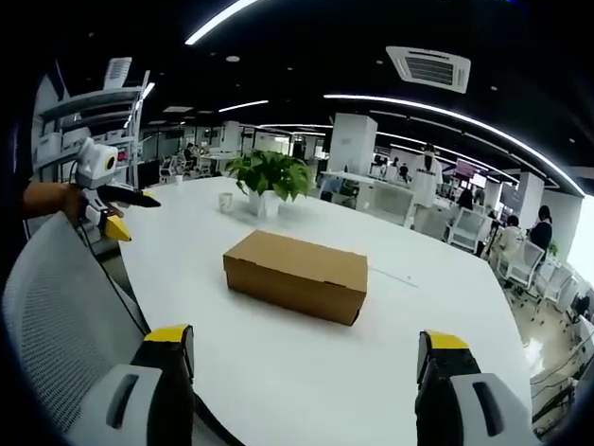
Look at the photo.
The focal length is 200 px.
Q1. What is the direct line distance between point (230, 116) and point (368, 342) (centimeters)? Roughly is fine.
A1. 716 cm

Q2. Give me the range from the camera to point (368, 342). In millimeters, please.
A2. 317 mm

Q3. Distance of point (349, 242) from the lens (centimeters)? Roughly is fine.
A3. 75 cm

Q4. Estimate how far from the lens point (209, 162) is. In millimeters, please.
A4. 5847 mm

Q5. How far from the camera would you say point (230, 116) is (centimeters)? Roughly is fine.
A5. 585 cm

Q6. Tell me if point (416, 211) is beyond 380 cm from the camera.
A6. no

